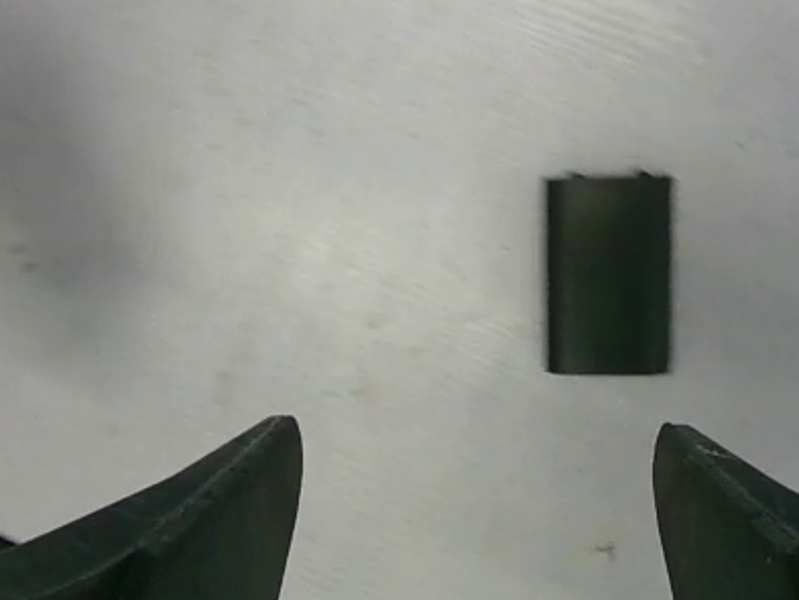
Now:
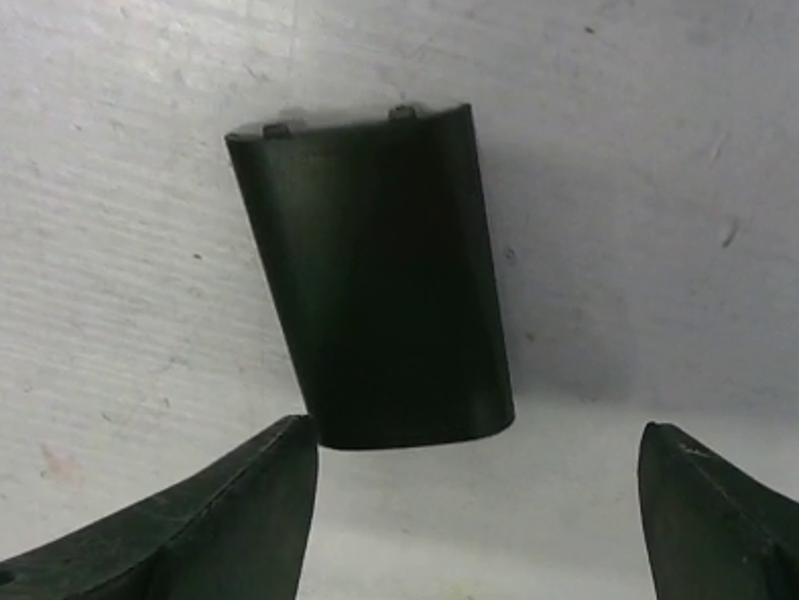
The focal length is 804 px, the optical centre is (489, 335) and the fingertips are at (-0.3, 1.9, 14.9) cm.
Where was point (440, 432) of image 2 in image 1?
[626, 368]
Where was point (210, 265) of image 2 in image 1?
[513, 254]
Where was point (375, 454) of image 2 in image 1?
[582, 381]
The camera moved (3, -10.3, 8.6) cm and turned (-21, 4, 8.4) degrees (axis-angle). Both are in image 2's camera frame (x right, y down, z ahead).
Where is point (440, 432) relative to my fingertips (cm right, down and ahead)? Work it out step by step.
Same point in image 1: (626, 368)
Lens distortion: small
With the camera's turn undone = (626, 368) rotated by (21, -4, -8.4) degrees = (556, 48)
Shift in y = 48 - 432 = -384 px
Pixels from centre = 48 - 335 = -287 px
Depth = (focal length * move down - pixels from centre * move ahead) / shift = (804 * (-10.3) - (-287) * 8.6) / (-384) = (-8281.2 - (-2468.2)) / (-384) = -5813 / (-384) = 15.1 cm
Right of the camera = (x - centre x) * depth / focal length = (440 - 489) * 15.1 / 804 = -0.9 cm
Down from the camera = (y - centre y) * depth / focal length = (432 - 335) * 15.1 / 804 = 1.8 cm
From the fingertips = (right, down, depth) - fingertips = (-0.9, 1.8, 15.1) - (-0.3, 1.9, 14.9) = (-0.6, -0.1, 0.2) cm
Between the fingers? yes
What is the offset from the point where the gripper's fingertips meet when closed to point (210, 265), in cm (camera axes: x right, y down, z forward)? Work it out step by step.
Same point in image 1: (513, 254)
Lens distortion: small
With the camera's turn undone = (513, 254) rotated by (21, -4, -8.4) degrees = (419, -68)
Shift in y = -68 - 265 = -333 px
Pixels from centre = -68 - 335 = -403 px
Depth = (focal length * move down - pixels from centre * move ahead) / shift = (804 * (-10.3) - (-403) * 8.6) / (-333) = (-8281.2 - (-3465.8)) / (-333) = -4815.4 / (-333) = 14.5 cm
Right of the camera = (x - centre x) * depth / focal length = (210 - 489) * 14.5 / 804 = -5.0 cm
Down from the camera = (y - centre y) * depth / focal length = (265 - 335) * 14.5 / 804 = -1.3 cm
From the fingertips = (right, down, depth) - fingertips = (-5.0, -1.3, 14.5) - (-0.3, 1.9, 14.9) = (-4.7, -3.2, -0.4) cm
Between the fingers? no
